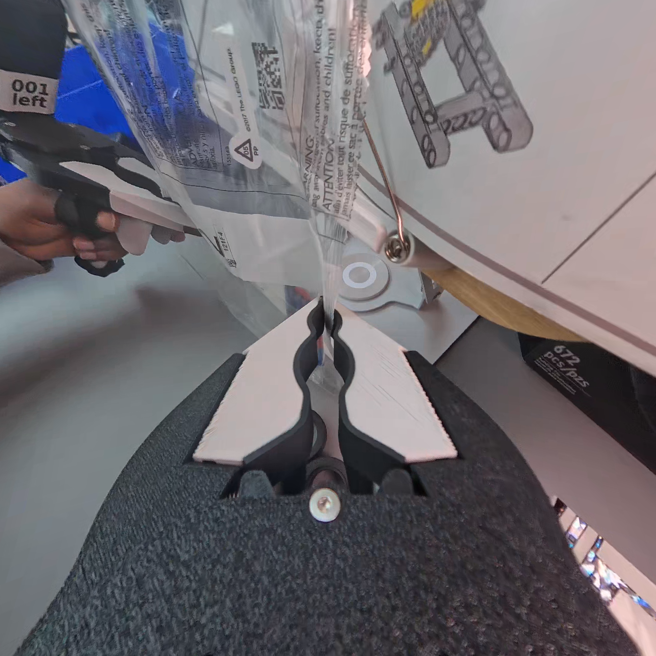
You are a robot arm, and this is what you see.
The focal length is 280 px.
Operator: The point at <517, 198> — depth? Use inches. Just the number.
Robot: 2.8
Operator: whats closer to the camera the point at <492, 130> or the point at <14, 594>
Robot: point at <492, 130>
Operator: Measure the point at <634, 406> to the point at <462, 113>, straight line. Use inches. Just the number.
Robot: 8.5
Operator: the camera and the point at <462, 113> less than 1 in apart?
Robot: No
Operator: What's the spatial distance between the point at <492, 130> and the point at <643, 333>? Use inches. Just the number.
Robot: 2.4
Operator: is the camera less than 6 in away from the point at <371, 7>
Robot: Yes
Operator: From the camera's viewpoint, is the point at <634, 406> closer in than the point at <643, 333>?
Robot: No
